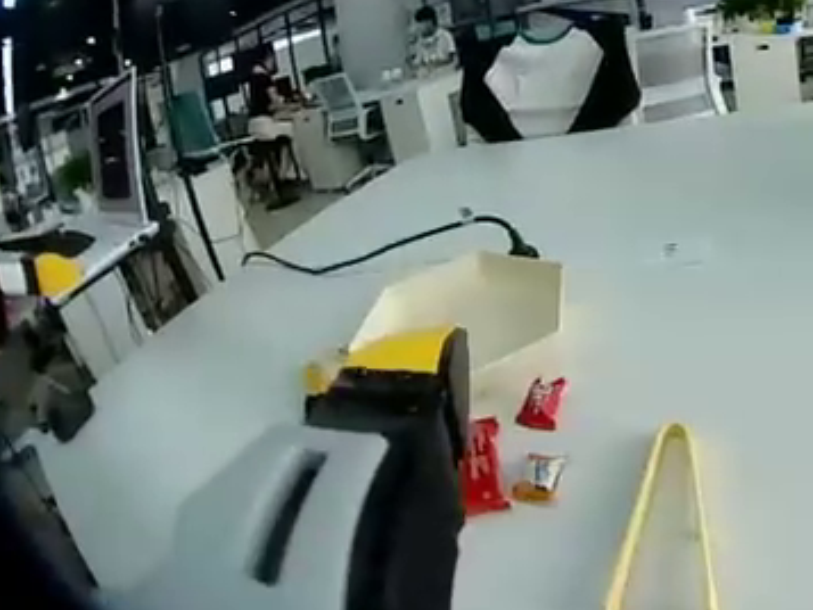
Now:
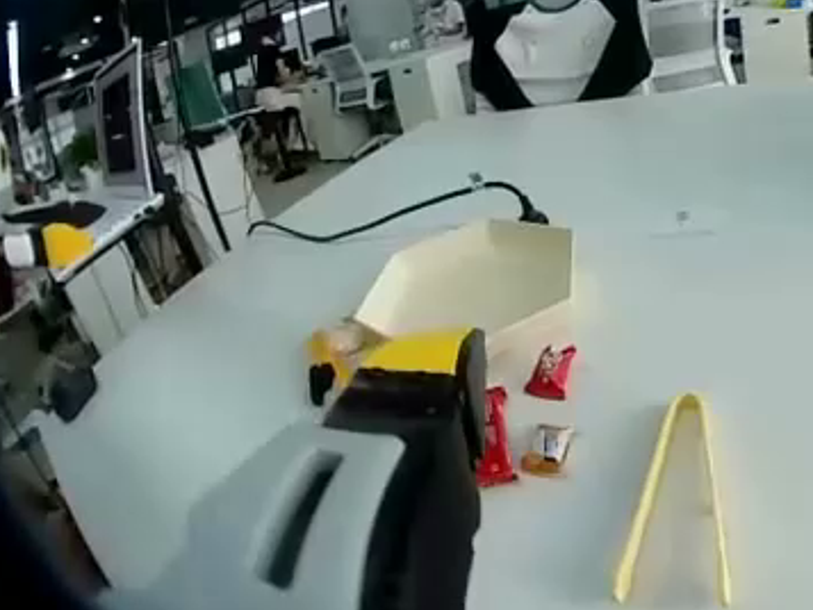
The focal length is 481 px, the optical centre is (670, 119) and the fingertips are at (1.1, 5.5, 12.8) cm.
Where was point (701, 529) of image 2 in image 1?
[688, 553]
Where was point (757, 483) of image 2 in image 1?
[744, 509]
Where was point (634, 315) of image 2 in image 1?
[623, 346]
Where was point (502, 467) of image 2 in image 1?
[494, 495]
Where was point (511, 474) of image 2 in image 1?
[503, 502]
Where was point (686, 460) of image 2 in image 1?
[674, 488]
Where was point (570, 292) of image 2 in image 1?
[559, 324]
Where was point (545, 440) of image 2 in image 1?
[536, 469]
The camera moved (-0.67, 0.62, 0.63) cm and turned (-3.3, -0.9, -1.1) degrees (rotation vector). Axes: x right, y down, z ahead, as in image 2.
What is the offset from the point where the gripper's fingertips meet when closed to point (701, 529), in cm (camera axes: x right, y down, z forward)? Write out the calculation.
In image 1: (688, 553)
Lens distortion: too large to triangulate
Estimated depth ≈ 17.3 cm
Right of the camera ≈ 1.5 cm
Down from the camera ≈ 20.4 cm
Offset = (right, down, depth) - fingertips = (1.5, 20.4, 17.3) - (1.1, 5.5, 12.8) = (0.4, 14.9, 4.5) cm
Between the fingers? no
